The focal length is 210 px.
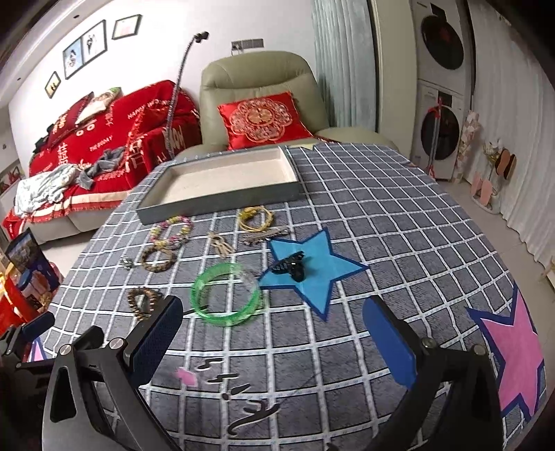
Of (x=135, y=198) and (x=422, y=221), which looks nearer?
(x=422, y=221)

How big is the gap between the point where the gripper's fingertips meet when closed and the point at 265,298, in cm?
9.0

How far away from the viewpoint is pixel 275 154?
49.7cm

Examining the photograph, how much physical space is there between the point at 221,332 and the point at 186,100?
1.742m

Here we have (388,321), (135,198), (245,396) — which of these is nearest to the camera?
(388,321)

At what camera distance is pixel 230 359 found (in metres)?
0.165

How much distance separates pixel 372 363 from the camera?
14.6cm

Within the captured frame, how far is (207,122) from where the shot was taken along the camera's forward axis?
110.8 cm

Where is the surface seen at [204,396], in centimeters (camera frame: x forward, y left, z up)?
(13.6, 5.7, -13.4)

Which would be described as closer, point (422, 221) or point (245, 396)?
point (245, 396)

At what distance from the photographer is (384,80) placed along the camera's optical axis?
0.794 metres

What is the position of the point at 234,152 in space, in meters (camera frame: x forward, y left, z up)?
(0.495, 0.092, 0.209)

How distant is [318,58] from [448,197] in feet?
5.138

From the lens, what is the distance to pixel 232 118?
973 mm

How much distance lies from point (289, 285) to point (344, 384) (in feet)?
0.390

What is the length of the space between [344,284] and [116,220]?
0.462m

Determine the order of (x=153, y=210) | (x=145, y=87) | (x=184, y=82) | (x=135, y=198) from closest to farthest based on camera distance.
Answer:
(x=153, y=210), (x=135, y=198), (x=145, y=87), (x=184, y=82)

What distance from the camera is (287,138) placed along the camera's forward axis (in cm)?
93.7

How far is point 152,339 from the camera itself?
0.071 metres

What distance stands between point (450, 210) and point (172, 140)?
1.317m

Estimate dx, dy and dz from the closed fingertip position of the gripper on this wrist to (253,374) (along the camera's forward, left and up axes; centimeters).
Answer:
(2.5, 1.7, -8.0)

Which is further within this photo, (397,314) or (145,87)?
(145,87)

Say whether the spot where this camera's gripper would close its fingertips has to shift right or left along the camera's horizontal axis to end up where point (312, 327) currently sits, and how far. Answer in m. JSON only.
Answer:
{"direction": "right", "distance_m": 0.036}

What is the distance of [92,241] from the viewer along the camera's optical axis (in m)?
0.331

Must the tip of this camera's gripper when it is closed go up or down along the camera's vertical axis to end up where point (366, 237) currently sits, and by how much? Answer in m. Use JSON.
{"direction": "up", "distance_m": 0.035}

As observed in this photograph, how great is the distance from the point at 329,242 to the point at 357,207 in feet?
0.320

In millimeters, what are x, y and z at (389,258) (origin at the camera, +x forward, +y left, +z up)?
(236, -147, -27)
